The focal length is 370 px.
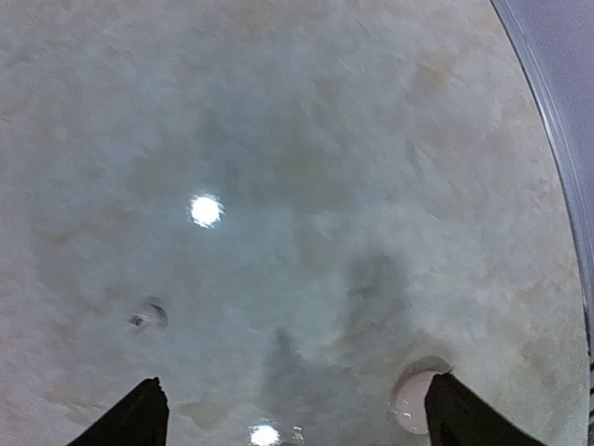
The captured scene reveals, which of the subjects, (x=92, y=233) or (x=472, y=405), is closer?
(x=472, y=405)

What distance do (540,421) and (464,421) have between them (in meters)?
0.292

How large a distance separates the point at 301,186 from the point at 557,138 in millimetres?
241

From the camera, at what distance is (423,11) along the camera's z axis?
0.269 m

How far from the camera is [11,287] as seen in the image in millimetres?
235

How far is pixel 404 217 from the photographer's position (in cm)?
25.6

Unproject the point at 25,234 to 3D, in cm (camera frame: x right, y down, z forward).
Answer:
(-21.6, 1.1, 23.9)

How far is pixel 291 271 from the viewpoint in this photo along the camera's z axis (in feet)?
0.818

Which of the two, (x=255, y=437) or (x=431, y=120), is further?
(x=431, y=120)

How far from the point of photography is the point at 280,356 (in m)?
0.245

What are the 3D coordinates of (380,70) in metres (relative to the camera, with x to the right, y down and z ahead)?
(0.064, -0.116, 0.263)

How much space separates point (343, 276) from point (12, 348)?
10.94 inches

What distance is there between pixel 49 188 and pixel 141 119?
0.093 metres

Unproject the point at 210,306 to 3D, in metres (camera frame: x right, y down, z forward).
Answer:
(-0.059, 0.058, 0.245)

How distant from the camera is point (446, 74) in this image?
266 mm

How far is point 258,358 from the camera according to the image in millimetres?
244

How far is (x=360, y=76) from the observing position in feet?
0.857

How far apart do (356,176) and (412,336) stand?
0.122 meters

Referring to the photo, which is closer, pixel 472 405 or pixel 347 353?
pixel 472 405

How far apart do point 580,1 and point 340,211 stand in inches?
11.67

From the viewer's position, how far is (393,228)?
0.255m
